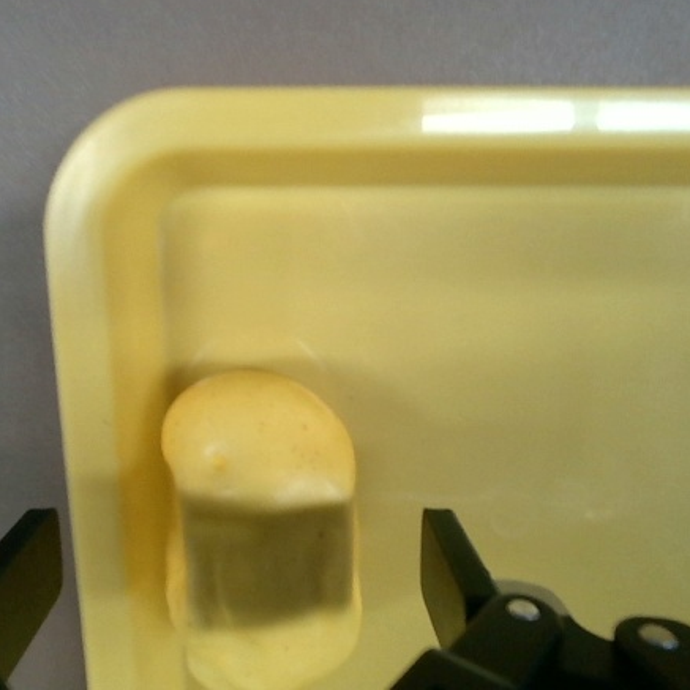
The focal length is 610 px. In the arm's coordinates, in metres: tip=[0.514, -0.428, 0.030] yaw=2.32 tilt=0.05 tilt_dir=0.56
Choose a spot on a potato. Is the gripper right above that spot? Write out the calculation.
Potato: at (253, 453)
Going straight down, the gripper lands at: (243, 545)
Offset right in the picture ≈ 0.004 m
Offset up in the picture ≈ 0.028 m
Picture right, in the arm's axes = (cos(yaw), sin(yaw)) = (cos(2.32), sin(2.32)) = (-0.681, 0.732)
Picture up, in the arm's axes = (-sin(yaw), cos(yaw)) = (-0.732, -0.681)
Move = offset right * picture right + offset up * picture up = 0.004 * (-0.681, 0.732) + 0.028 * (-0.732, -0.681) = (-0.023, -0.016) m
New position = tip + move = (0.514, -0.428) + (-0.023, -0.016) = (0.491, -0.444) m
Length of the move = sqrt((-0.023)^2 + (-0.016)^2) = 0.028 m
Lined up (within 0.02 m)? 0.028 >= 0.02, so no
